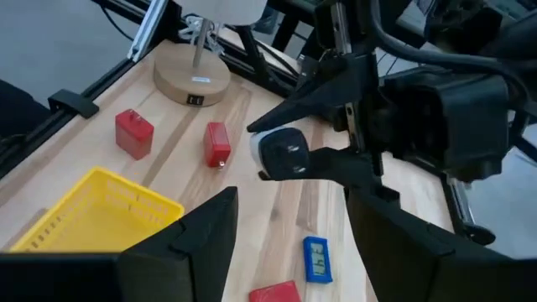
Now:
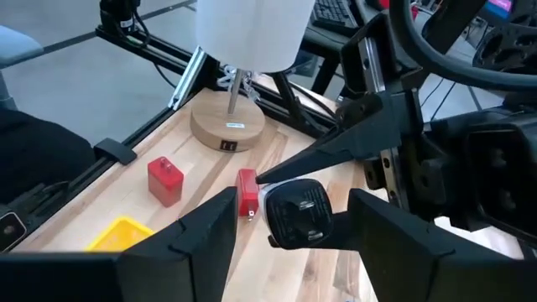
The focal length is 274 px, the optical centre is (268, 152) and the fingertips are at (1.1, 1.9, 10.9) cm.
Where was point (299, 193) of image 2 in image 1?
[287, 139]
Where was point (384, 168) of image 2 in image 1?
[347, 115]
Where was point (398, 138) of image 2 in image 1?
[360, 93]
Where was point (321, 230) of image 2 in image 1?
[303, 166]
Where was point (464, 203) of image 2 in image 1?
[402, 141]
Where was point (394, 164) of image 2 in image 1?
[355, 112]
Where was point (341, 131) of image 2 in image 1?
[316, 87]
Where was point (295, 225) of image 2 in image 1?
[283, 163]
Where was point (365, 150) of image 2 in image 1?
[334, 102]
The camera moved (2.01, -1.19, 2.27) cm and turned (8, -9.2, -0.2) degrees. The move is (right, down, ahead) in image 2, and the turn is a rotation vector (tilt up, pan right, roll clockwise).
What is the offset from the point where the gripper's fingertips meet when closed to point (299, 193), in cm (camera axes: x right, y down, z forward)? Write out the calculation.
Match in image 1: (287, 139)
Lens distortion: small
Corrected for the turn = (287, 139) rotated by (-8, 9.2, 0.2) degrees = (332, 178)
Disparity in x = 332 - 299 = 33 px
Pixels from centre = 332 - 268 = 64 px
Depth = (focal length × move right - pixels from centre × move ahead) / disparity = (274 × 2.01 - 64 × 2.27) / 33 = (550.74 - 145.28) / 33 = 405.46 / 33 = 12.3 cm
Right of the camera = (x - centre x) × depth / focal length = (299 - 268) × 12.3 / 274 = 1.4 cm
Down from the camera = (y - centre y) × depth / focal length = (193 - 152) × 12.3 / 274 = 1.8 cm
Offset = (right, down, depth) - fingertips = (1.4, 1.8, 12.3) - (1.1, 1.9, 10.9) = (0.3, -0.1, 1.4) cm
Between the fingers? maybe
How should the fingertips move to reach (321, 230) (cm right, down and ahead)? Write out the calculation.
Match in image 1: (303, 166)
Lens distortion: small
Corrected for the turn = (303, 166) rotated by (-8, 9.2, 0.2) degrees = (350, 206)
Disparity in x = 350 - 321 = 29 px
Pixels from centre = 350 - 268 = 82 px
Depth = (focal length × move right - pixels from centre × move ahead) / disparity = (274 × 2.01 - 82 × 2.27) / 29 = (550.74 - 186.14) / 29 = 364.6 / 29 = 12.6 cm
Right of the camera = (x - centre x) × depth / focal length = (321 - 268) × 12.6 / 274 = 2.4 cm
Down from the camera = (y - centre y) × depth / focal length = (230 - 152) × 12.6 / 274 = 3.6 cm
Offset = (right, down, depth) - fingertips = (2.4, 3.6, 12.6) - (1.1, 1.9, 10.9) = (1.3, 1.7, 1.7) cm
Between the fingers? no
